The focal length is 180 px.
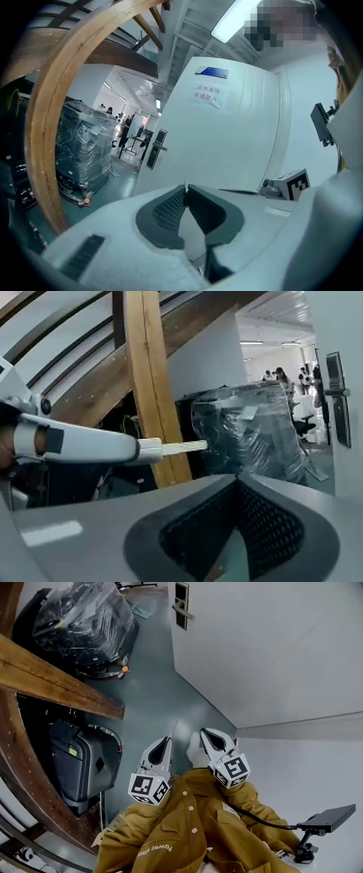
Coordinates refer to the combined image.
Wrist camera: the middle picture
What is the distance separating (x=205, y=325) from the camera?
907mm

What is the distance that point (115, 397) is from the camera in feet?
2.761

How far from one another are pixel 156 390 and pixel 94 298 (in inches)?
19.83

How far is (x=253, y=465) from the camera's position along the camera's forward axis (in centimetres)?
115.3

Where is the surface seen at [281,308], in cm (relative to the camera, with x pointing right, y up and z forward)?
(178.8, 241.9, 238.7)

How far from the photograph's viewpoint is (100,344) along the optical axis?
185.3cm

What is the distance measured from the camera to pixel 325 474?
148.8 centimetres

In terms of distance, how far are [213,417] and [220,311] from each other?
0.704 metres

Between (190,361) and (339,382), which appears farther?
(190,361)

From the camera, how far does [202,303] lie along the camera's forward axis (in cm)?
87.2

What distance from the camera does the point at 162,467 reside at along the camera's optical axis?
81.0 cm

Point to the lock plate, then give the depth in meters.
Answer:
(335, 401), 0.443 meters

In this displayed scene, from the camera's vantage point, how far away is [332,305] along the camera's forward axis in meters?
0.300

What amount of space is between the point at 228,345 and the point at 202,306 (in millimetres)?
1643

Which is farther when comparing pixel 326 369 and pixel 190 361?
pixel 190 361

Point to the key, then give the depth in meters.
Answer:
(174, 448), 0.182 meters

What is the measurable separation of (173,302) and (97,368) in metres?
1.857

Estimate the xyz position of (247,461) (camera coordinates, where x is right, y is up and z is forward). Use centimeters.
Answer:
(42.8, -18.2, 114.3)

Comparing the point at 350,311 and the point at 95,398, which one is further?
the point at 95,398
